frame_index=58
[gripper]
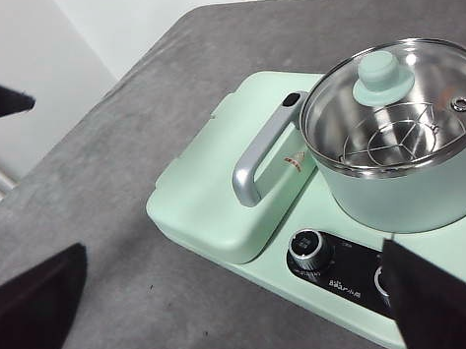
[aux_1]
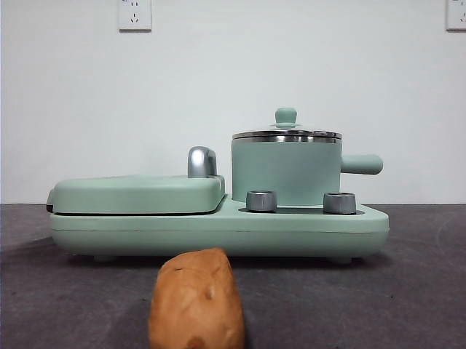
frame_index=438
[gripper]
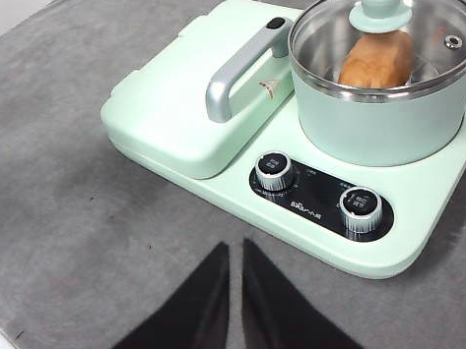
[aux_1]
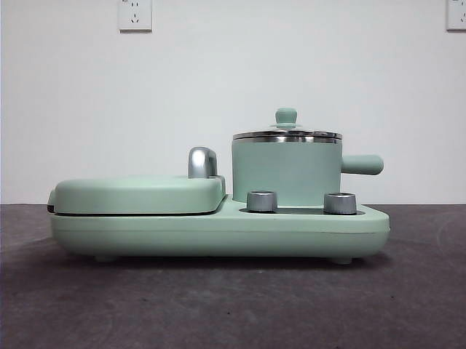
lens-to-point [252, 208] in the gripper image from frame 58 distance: 17.6 inches
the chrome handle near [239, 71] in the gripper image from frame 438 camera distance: 16.4 inches
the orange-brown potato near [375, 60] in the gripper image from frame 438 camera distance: 14.4 inches
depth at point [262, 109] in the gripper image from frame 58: 21.3 inches
